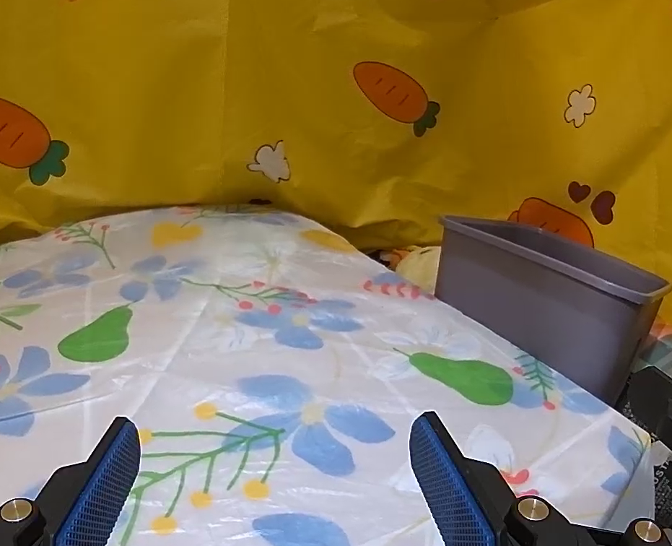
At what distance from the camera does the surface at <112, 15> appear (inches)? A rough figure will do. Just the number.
16

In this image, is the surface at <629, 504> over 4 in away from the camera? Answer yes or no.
Yes.

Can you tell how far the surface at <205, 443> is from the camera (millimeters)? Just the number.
229

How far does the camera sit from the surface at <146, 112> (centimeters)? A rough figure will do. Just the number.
47

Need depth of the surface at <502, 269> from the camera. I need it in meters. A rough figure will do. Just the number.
0.38

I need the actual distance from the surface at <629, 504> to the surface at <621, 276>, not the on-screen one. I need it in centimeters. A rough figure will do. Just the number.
35

